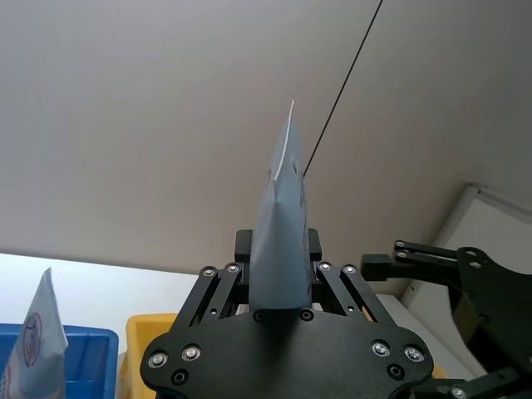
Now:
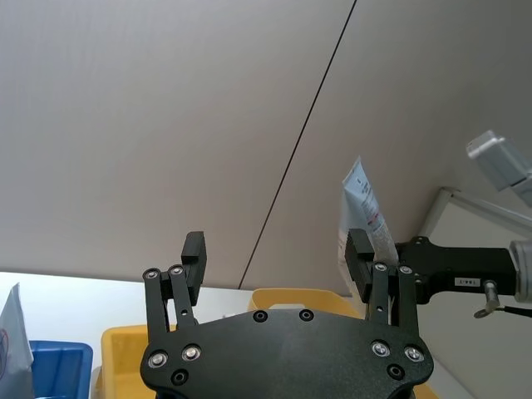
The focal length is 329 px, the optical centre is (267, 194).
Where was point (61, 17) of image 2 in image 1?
[89, 0]
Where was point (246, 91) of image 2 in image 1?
[272, 79]
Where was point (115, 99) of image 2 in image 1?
[141, 85]
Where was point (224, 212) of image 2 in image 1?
[245, 202]
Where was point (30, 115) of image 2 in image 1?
[57, 100]
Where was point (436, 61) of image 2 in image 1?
[470, 51]
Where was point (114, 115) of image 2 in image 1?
[139, 102]
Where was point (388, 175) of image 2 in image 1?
[413, 169]
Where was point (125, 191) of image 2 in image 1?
[148, 179]
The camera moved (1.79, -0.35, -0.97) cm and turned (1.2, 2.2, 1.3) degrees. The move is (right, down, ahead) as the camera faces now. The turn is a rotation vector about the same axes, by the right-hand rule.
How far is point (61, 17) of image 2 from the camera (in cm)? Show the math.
Same point in image 1: (89, 0)
Lens distortion: small
Corrected for the turn = (89, 0) rotated by (-1.2, -2.2, -1.3) degrees = (70, 9)
Parallax in x = 70 − 61 = 9 px, too small to triangulate
Depth ≈ 40.3 cm
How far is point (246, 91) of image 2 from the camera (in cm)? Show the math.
Same point in image 1: (272, 79)
Lens distortion: small
Corrected for the turn = (272, 79) rotated by (-1.2, -2.2, -1.3) degrees = (257, 87)
Parallax in x = 257 − 246 = 11 px
Pixels from centre = 257 − 267 = -10 px
Depth = (focal length × move right − pixels from centre × move ahead) ÷ parallax = (329 × 1.79 − (-10) × (-0.97)) ÷ 11 = (588.91 − 9.7) ÷ 11 = 579.21 ÷ 11 = 52.7 cm
